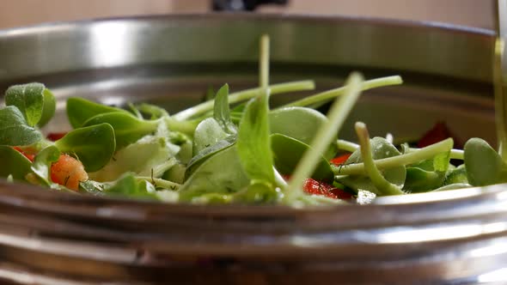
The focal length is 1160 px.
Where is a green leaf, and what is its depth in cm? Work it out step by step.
Position in the image: (256, 141)
Opposite edges: (254, 98), (258, 180)
Apparent size = sqrt((258 - 254)^2 + (180 - 98)^2) = 82 px
Physical size: about 2.1 cm
Depth = focal length * physical size / apparent size = 1160 * 2.1 / 82 = 29.7 cm
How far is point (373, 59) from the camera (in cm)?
45.9
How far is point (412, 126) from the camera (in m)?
0.443
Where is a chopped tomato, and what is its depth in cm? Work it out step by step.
Position in the image: (325, 190)
Opposite edges: (303, 184), (351, 197)
Apparent size = sqrt((351 - 303)^2 + (197 - 184)^2) = 50 px
Physical size: about 1.4 cm
Depth = focal length * physical size / apparent size = 1160 * 1.4 / 50 = 32.5 cm
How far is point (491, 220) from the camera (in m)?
0.251
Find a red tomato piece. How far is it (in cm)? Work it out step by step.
Position in the image: (438, 136)
Opposite edges: (418, 142), (455, 136)
Apparent size = sqrt((455 - 418)^2 + (142 - 136)^2) = 37 px
Physical size: about 1.4 cm
Depth = focal length * physical size / apparent size = 1160 * 1.4 / 37 = 43.9 cm
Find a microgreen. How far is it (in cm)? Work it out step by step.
Position in the image: (89, 145)
Opposite edges: (55, 144), (115, 145)
Apparent size = sqrt((115 - 55)^2 + (145 - 144)^2) = 60 px
Physical size: about 1.8 cm
Depth = focal length * physical size / apparent size = 1160 * 1.8 / 60 = 34.8 cm
